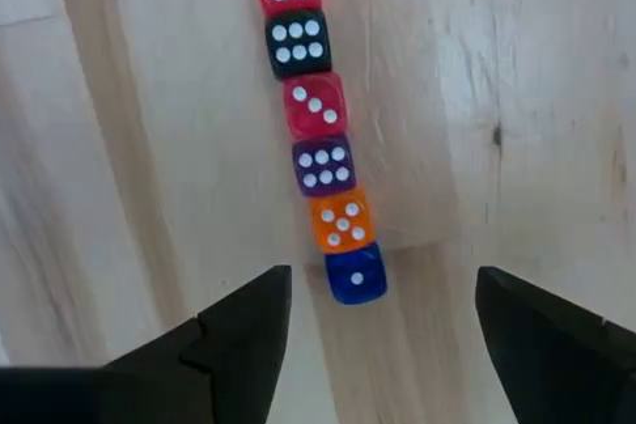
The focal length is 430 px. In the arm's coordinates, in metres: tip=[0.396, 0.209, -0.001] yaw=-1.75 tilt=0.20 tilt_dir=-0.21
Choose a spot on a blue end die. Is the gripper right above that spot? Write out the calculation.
Blue end die: pixel (353, 267)
Spot straight below the gripper: (389, 283)
Offset right in the picture ~ -0.009 m
Offset up in the picture ~ 0.005 m
Picture right, in the arm's axes = (cos(yaw), sin(yaw)) = (cos(-1.75), sin(-1.75)) = (-0.178, -0.984)
Picture up, in the arm's axes = (-sin(yaw), cos(yaw)) = (0.984, -0.178)
Move = offset right * picture right + offset up * picture up = -0.009 * (-0.178, -0.984) + 0.005 * (0.984, -0.178) = (0.007, 0.008) m
Target = tip + move = (0.396, 0.209) + (0.007, 0.008) = (0.403, 0.217) m
Distance to move = sqrt(0.007**2 + 0.008**2) = 0.011 m
Lined up (within 0.02 m)? 0.011 < 0.02, so yes
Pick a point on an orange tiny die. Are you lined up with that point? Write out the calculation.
Orange tiny die: pixel (342, 225)
Spot straight below the gripper: (389, 283)
Offset right in the picture ~ -0.012 m
Offset up in the picture ~ 0.016 m
Picture right, in the arm's axes = (cos(yaw), sin(yaw)) = (cos(-1.75), sin(-1.75)) = (-0.178, -0.984)
Picture up, in the arm's axes = (-sin(yaw), cos(yaw)) = (0.984, -0.178)
Move = offset right * picture right + offset up * picture up = -0.012 * (-0.178, -0.984) + 0.016 * (0.984, -0.178) = (0.018, 0.009) m
Target = tip + move = (0.396, 0.209) + (0.018, 0.009) = (0.414, 0.218) m
Distance to move = sqrt(0.018**2 + 0.009**2) = 0.02012 m
Lined up (within 0.02 m)? 0.02012 >= 0.02, so no
